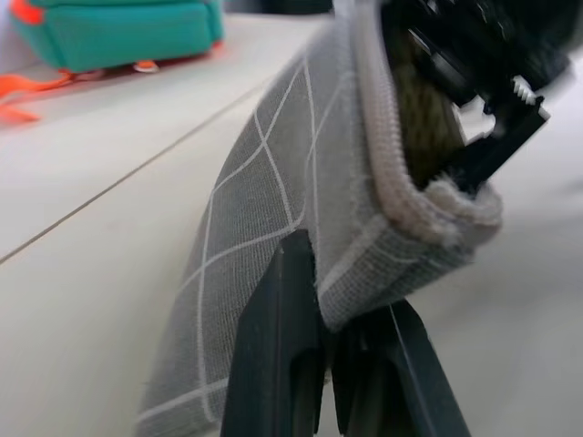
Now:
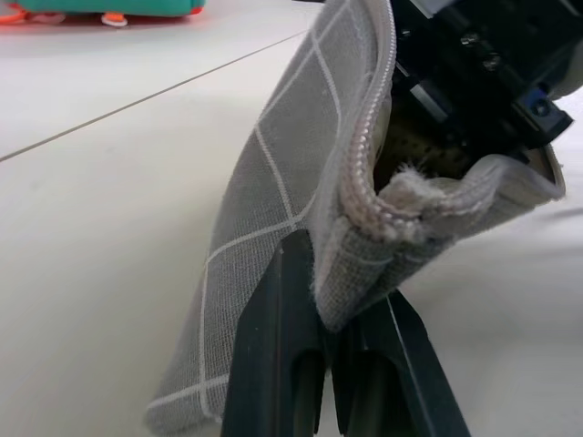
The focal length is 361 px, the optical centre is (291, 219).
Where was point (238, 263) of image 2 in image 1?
moved
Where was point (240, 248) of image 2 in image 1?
moved
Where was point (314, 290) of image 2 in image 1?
on the gripper
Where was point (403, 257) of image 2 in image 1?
on the gripper
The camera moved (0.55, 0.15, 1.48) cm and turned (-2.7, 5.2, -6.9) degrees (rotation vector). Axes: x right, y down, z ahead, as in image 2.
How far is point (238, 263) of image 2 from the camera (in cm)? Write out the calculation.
Same point in image 1: it moved, so can't triangulate
Estimated depth ≈ 11.2 cm
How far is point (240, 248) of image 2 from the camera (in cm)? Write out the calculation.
Same point in image 1: it moved, so can't triangulate
Estimated depth ≈ 11.4 cm
